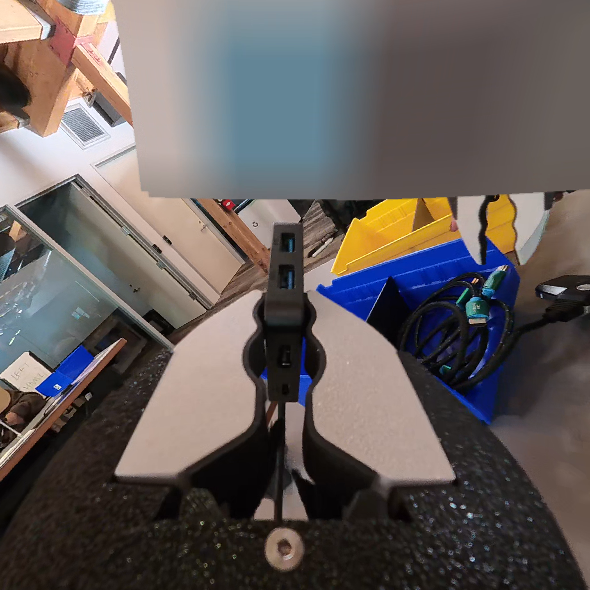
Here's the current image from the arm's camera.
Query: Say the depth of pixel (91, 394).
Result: That's 148.4 cm.
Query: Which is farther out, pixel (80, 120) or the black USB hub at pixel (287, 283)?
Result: Pixel (80, 120), I'd say.
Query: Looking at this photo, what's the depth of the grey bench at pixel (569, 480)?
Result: Around 25.6 cm.
